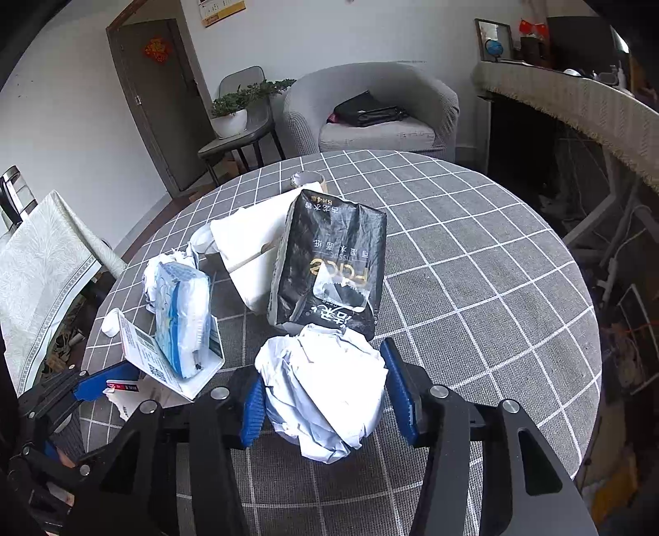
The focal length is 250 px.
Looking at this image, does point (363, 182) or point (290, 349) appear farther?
point (363, 182)

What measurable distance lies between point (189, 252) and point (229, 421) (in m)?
0.152

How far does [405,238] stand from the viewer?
18.4 centimetres

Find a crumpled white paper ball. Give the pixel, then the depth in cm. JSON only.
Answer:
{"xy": [325, 384], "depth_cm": 8.8}

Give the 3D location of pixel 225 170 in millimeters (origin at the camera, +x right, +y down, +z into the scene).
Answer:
(-776, -809, 1667)

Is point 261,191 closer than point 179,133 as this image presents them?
Yes

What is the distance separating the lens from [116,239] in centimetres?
149.2

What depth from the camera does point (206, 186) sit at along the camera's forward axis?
1.666m

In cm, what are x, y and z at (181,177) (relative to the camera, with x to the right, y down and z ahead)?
(-146.1, -100.1, 206.4)

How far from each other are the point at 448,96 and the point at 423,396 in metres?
1.047

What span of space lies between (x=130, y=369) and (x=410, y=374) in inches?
7.09

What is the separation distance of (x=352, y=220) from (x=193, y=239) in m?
0.190

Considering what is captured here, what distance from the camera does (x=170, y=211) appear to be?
1818 millimetres

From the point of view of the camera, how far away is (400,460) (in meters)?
0.087

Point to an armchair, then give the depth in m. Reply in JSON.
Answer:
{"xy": [371, 111], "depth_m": 0.957}

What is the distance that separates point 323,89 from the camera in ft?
3.492

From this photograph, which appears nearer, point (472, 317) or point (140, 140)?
point (472, 317)

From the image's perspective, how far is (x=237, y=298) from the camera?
0.178m

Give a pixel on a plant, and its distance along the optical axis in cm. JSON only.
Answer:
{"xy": [235, 124], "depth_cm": 115.8}

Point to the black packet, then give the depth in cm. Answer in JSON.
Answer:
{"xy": [330, 268], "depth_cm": 12.1}

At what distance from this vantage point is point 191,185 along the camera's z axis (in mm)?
2144
